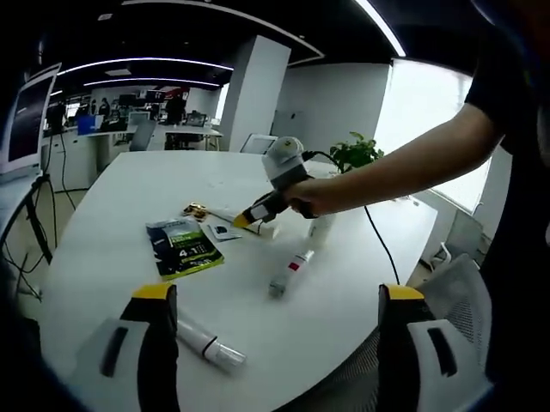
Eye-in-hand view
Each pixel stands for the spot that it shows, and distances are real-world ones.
the spot at pixel 330,65 ↔ the spot at pixel 389,139 distance ... 1.87 m
true distance the spot at pixel 416,111 to the spot at pixel 394,136 ... 0.54 m
nearer item, the spot at pixel 358,320 vs the spot at pixel 330,65 ... The spot at pixel 358,320
camera range to the spot at pixel 281,121 ... 3.69 m
camera distance difference the spot at pixel 389,139 vs the spot at pixel 320,338 ... 1.95 m
the spot at pixel 416,111 z-depth ... 1.72 m
